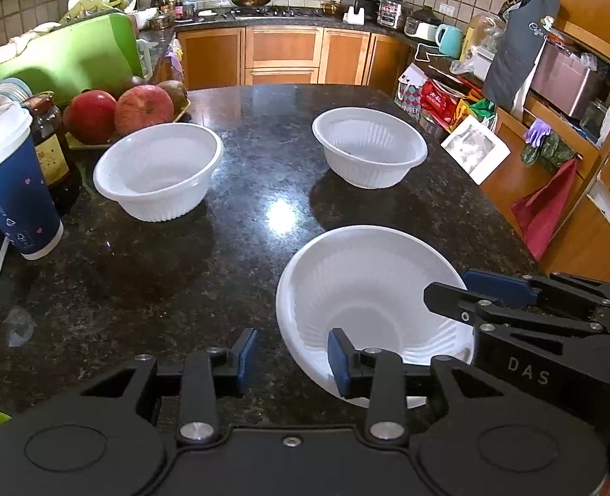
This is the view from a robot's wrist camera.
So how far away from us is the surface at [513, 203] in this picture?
The camera is 140.4 cm from the surface at [513, 203].

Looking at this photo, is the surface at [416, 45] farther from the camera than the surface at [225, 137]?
yes

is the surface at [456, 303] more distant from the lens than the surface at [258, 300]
no

